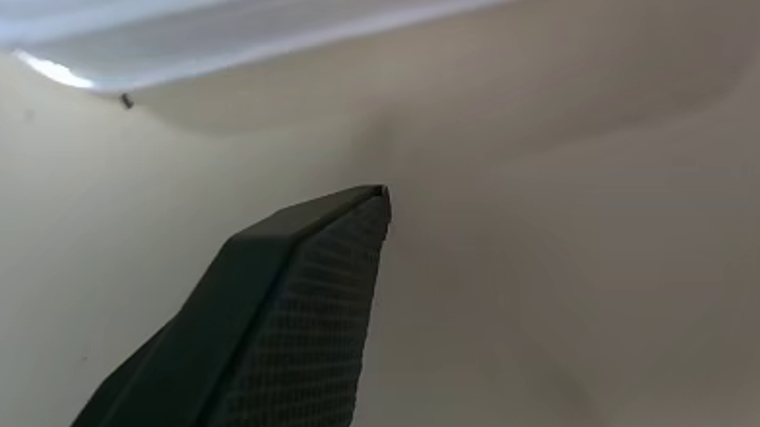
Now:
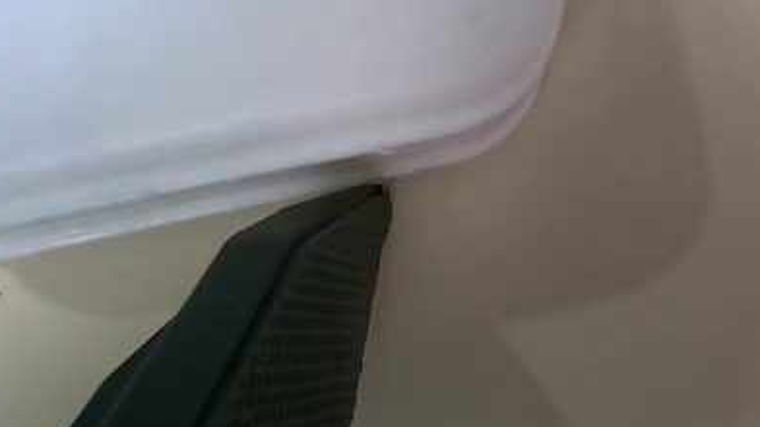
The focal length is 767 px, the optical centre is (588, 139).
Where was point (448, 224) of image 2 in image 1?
[516, 71]
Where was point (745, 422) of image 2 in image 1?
out of view
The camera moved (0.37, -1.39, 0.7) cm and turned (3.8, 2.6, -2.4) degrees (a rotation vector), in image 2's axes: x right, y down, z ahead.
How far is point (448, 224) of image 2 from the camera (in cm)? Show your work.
Same point in image 1: (516, 71)
Lens distortion: small
Corrected for the turn = (516, 71) rotated by (-3.8, -2.6, 2.4) degrees = (483, 118)
Shift in y = 118 - 224 = -106 px
Pixels from centre = 118 - 139 = -21 px
Depth = (focal length · move down - pixels from centre · move ahead) / shift = (767 · (-1.39) - (-21) · 0.7) / (-106) = (-1066.13 - (-14.7)) / (-106) = -1051.43 / (-106) = 9.9 cm
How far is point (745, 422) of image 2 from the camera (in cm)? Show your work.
Same point in image 1: out of view, so can't triangulate
Depth by eye ≈ 10.0 cm
